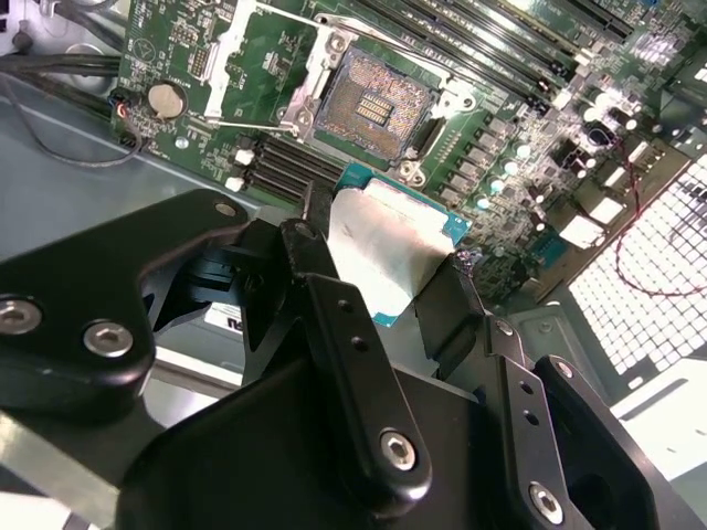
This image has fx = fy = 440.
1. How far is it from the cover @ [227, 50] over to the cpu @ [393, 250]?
Approximately 18 centimeters.
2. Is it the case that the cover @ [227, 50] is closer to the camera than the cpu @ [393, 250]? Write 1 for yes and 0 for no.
0
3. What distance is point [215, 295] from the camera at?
Roughly 11 centimeters.
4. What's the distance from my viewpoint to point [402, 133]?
It's about 27 centimeters away.
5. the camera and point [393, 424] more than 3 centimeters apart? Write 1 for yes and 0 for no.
1
